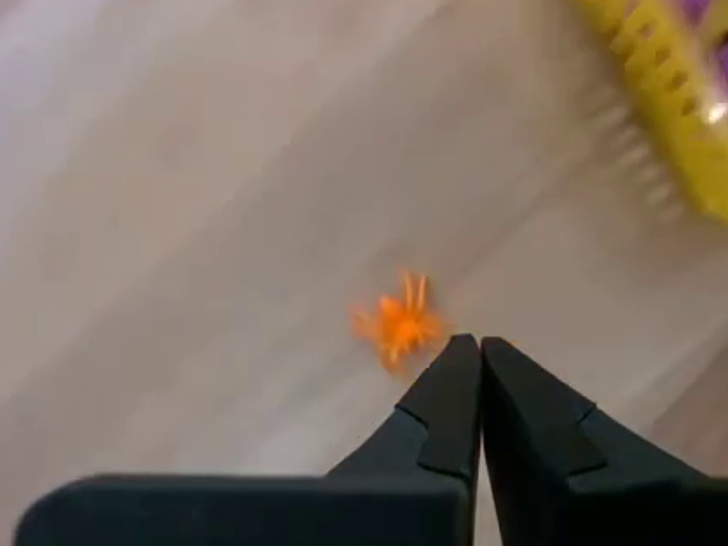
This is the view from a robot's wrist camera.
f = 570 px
Question: Depth of the surface at [330, 93] from the viewer?
Answer: 17.2 cm.

Question: Depth of the surface at [528, 210] from the viewer?
Answer: 16.7 cm.

Question: Depth of the surface at [620, 402] from the viewer?
Answer: 16.9 cm.

Question: Depth of the surface at [421, 330] from the viewer?
Answer: 17.3 cm.

Question: Depth of the surface at [77, 110] from the viewer?
Answer: 18.2 cm.

Question: Depth of the surface at [220, 285] from the viewer?
Answer: 18.1 cm.

Question: How far away from the viewer does the surface at [161, 54] sit?
Answer: 17.8 cm.

